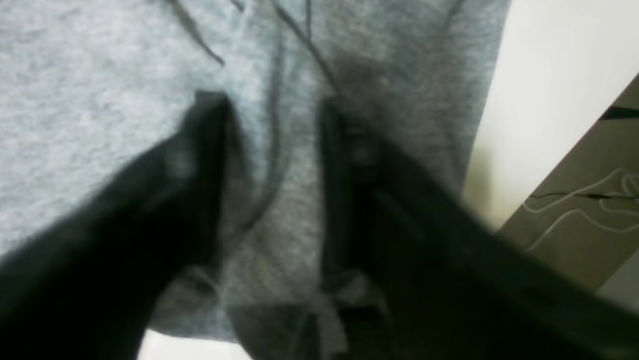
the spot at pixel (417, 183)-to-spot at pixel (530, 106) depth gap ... 7.8 centimeters
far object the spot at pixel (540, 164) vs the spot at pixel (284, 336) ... the spot at pixel (540, 164)
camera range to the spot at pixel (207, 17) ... 11.2 centimeters
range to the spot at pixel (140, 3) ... 10.9 centimeters
